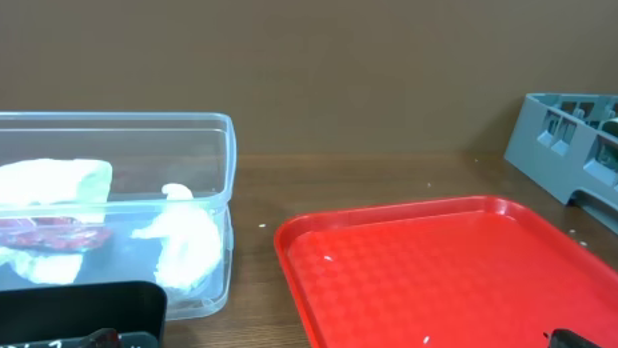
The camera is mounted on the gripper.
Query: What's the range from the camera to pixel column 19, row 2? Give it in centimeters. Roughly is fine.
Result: About 51 centimeters from the camera.
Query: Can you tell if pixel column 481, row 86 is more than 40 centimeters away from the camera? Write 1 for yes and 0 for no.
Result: 1
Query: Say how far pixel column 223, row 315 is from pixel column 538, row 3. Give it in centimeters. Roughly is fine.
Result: Somewhere around 57 centimeters.
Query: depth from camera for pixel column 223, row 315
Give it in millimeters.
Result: Roughly 340 millimeters.
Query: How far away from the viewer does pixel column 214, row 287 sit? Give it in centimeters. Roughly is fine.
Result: Looks like 34 centimeters.
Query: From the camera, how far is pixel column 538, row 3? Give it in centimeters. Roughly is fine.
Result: It's roughly 58 centimeters from the lens.
